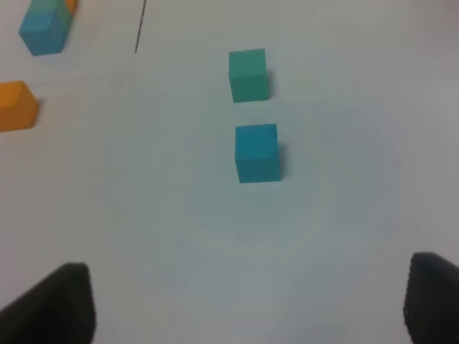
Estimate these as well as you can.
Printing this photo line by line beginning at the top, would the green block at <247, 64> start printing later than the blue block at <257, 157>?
no
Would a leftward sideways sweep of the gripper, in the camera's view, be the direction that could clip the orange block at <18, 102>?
yes
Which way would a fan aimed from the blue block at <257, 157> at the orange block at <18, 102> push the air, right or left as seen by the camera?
left
